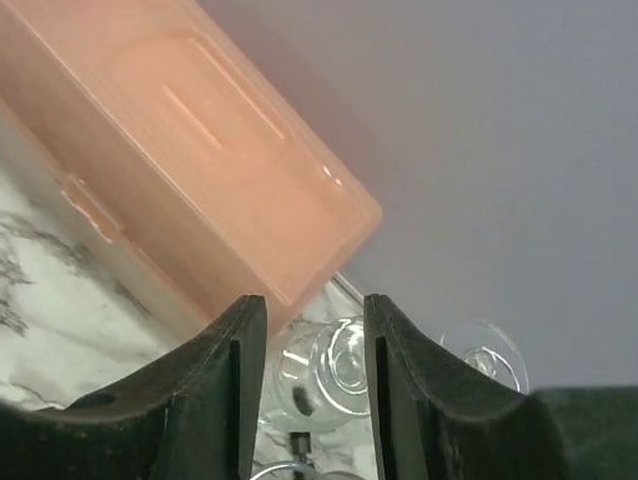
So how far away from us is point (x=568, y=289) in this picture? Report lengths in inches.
roughly 22.6 inches
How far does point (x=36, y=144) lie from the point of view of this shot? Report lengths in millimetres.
roughly 471 millimetres
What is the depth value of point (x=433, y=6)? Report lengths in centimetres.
roughly 46.2 centimetres
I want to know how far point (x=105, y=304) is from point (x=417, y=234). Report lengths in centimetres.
roughly 38.4 centimetres
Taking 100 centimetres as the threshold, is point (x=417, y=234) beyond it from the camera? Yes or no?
no
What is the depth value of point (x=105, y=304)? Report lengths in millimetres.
roughly 553 millimetres
